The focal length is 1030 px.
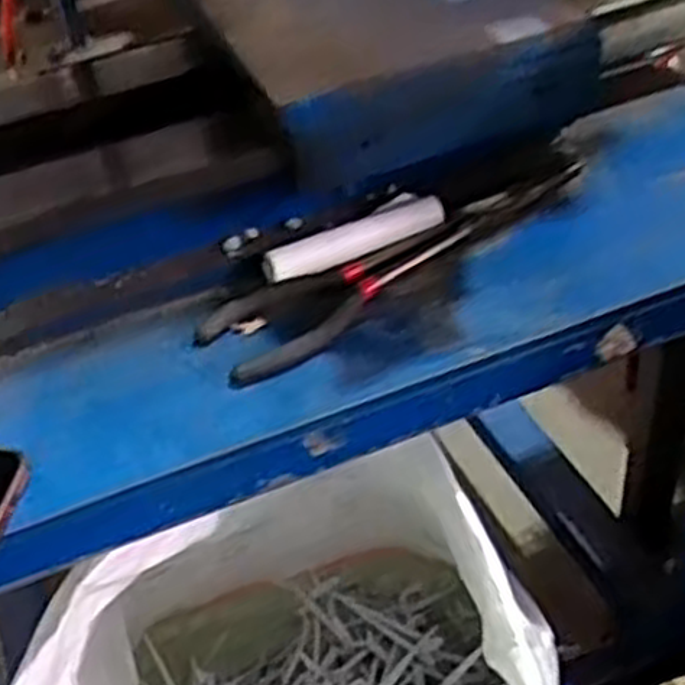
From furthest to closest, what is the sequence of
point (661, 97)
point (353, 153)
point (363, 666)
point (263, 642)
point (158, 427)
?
point (263, 642) → point (363, 666) → point (661, 97) → point (353, 153) → point (158, 427)

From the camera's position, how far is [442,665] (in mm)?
944

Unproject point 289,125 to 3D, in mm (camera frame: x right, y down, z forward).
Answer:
(-29, -119, 570)

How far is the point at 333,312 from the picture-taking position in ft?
1.942

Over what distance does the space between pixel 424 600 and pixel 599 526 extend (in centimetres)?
19.6

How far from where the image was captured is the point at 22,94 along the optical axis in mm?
882

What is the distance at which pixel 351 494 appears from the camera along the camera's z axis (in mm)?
1069

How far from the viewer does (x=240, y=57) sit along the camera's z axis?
1.980 feet

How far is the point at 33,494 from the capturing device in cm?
51.2

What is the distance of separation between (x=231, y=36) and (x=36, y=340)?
0.215 meters

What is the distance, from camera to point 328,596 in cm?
100.0

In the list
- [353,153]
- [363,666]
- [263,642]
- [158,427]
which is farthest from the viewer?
[263,642]

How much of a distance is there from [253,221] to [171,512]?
19.4 cm

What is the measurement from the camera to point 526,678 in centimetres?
60.5

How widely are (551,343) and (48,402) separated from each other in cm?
28.3

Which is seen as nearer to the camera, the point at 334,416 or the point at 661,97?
the point at 334,416

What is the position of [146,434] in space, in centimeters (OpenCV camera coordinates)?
(-10.3, 4.9, 54.2)

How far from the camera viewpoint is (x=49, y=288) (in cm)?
60.8

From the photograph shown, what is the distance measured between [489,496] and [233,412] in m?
0.820

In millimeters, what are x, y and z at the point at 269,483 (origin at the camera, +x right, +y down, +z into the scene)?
(-40, 77, 559)

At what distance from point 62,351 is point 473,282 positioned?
244mm

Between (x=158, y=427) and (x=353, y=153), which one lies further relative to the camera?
(x=353, y=153)
